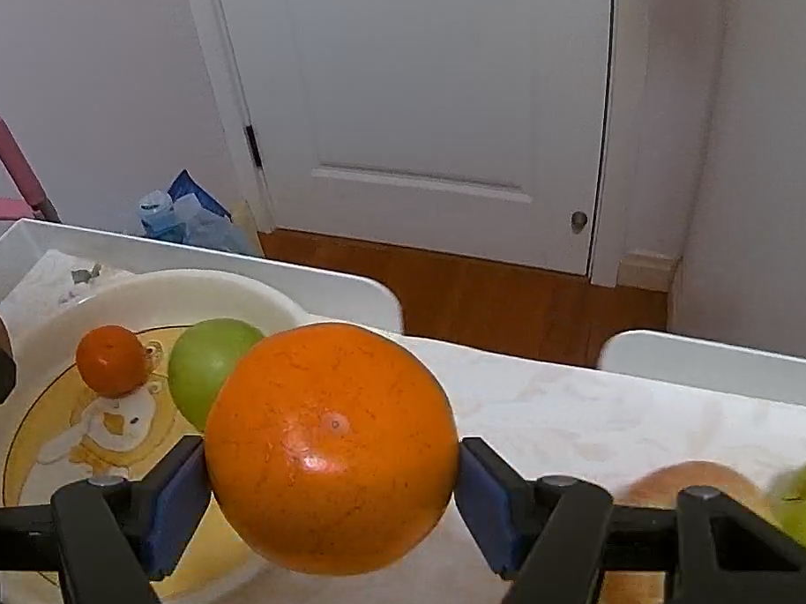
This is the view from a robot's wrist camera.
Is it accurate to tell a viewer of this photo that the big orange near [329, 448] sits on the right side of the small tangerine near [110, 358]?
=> yes
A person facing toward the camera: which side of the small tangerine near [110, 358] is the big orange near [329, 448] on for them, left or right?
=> left
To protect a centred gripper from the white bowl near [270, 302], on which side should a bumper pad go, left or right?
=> left
